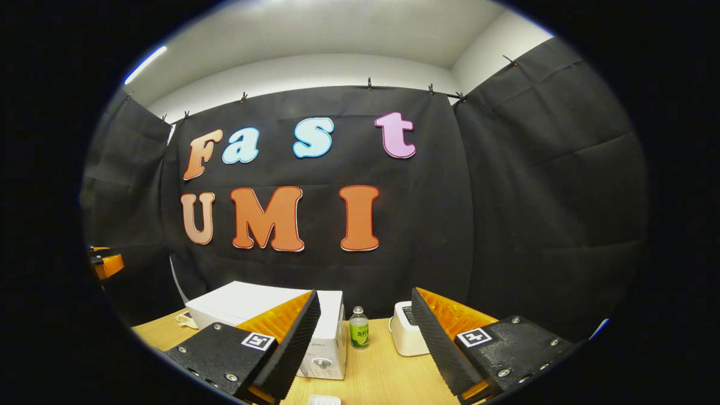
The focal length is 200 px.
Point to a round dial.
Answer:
(321, 363)

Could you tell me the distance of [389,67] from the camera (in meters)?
1.062

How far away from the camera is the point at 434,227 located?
803 mm

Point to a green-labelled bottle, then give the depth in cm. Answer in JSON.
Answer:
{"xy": [358, 336], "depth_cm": 45.1}

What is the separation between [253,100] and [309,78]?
15.69 inches

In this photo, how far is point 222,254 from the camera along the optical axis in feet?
2.429

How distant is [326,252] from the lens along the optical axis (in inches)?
30.19

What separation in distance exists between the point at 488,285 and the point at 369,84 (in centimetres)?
133.0

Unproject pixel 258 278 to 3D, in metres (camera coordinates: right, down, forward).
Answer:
(-0.470, 0.397, 0.737)

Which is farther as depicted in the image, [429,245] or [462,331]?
[429,245]

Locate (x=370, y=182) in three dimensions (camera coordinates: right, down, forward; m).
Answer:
(0.045, -0.096, 0.813)

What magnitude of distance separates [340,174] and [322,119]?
0.337 m

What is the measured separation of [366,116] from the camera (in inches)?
33.52

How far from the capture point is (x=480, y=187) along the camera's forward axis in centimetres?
82.3

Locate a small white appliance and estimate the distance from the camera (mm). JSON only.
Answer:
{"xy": [407, 336], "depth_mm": 391}

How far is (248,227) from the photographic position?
0.752 metres

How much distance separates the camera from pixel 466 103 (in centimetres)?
88.5

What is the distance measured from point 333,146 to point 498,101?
0.880 meters

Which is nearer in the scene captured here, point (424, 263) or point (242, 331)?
point (242, 331)

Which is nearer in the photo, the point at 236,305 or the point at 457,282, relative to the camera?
the point at 236,305
